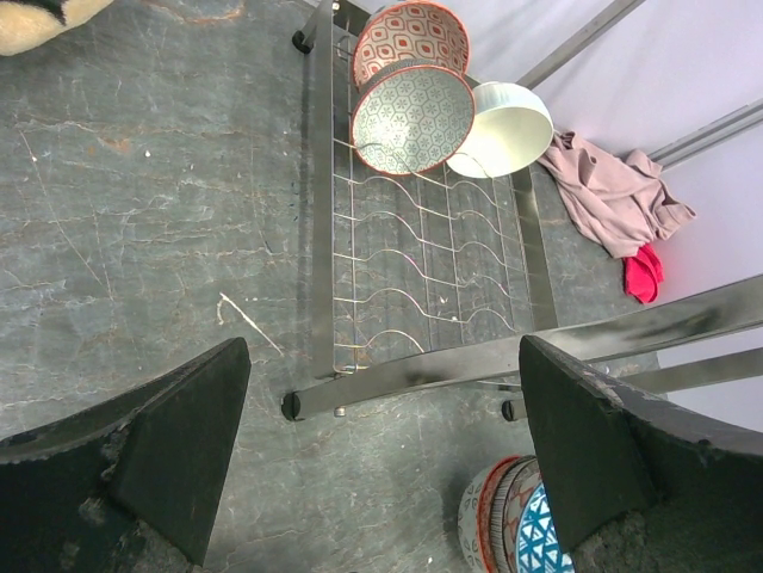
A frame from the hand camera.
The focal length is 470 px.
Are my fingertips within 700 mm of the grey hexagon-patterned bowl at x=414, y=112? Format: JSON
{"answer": true}
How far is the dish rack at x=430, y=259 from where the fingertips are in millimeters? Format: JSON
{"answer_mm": 376}
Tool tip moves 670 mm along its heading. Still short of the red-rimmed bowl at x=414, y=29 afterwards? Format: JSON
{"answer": false}
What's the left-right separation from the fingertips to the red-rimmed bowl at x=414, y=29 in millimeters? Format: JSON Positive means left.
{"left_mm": -31}
